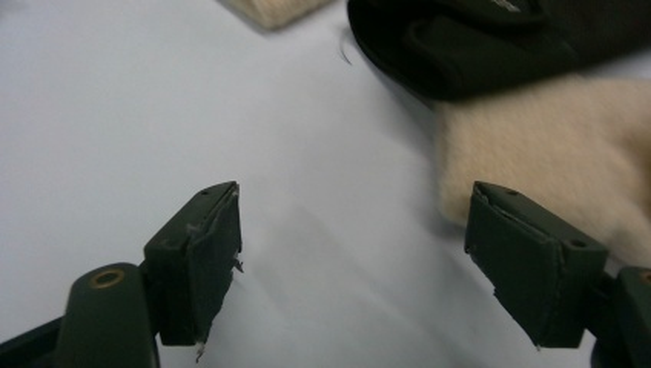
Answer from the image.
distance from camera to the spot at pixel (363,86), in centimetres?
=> around 15.4 centimetres
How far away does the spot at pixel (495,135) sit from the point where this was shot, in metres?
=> around 0.115 metres
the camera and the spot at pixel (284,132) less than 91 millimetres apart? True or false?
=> false
